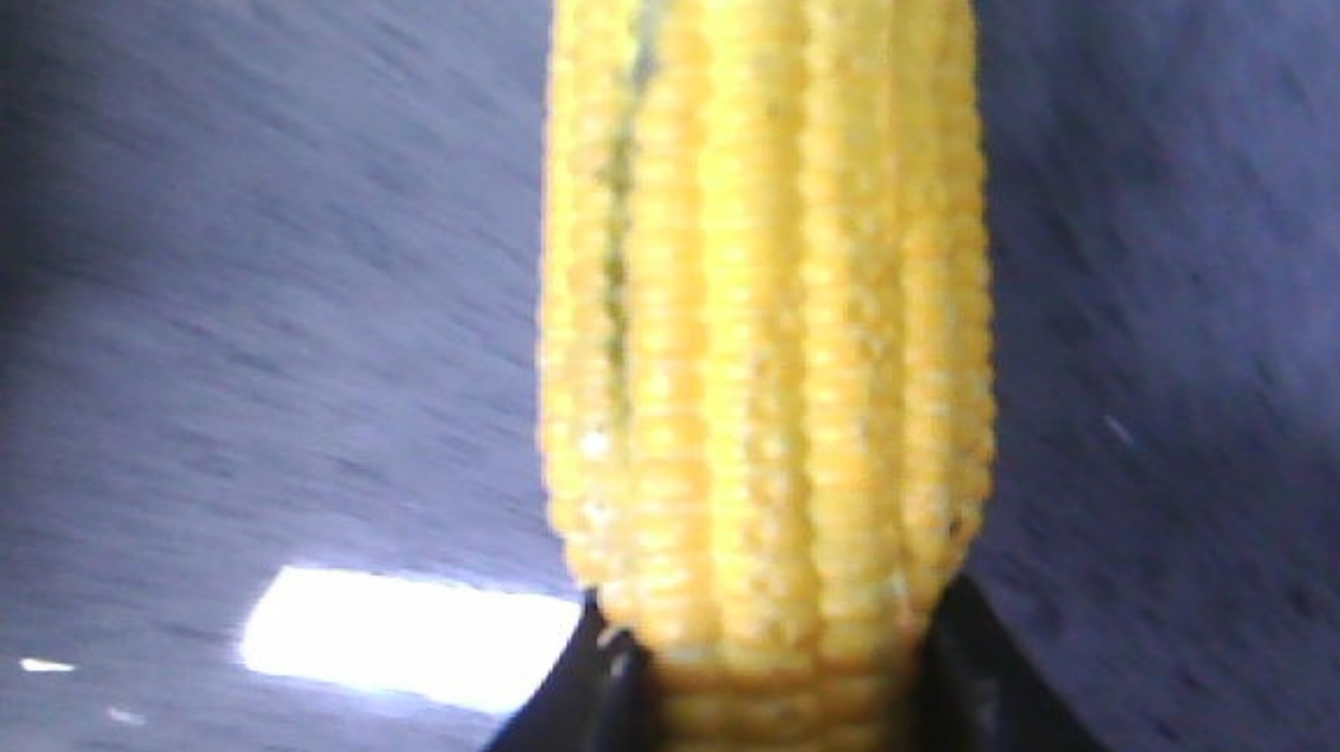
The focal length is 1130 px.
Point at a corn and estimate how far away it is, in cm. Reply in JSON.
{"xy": [767, 353], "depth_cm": 9.4}
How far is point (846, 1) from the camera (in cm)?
9.7
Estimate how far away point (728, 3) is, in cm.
9.6
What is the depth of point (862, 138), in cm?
9.7
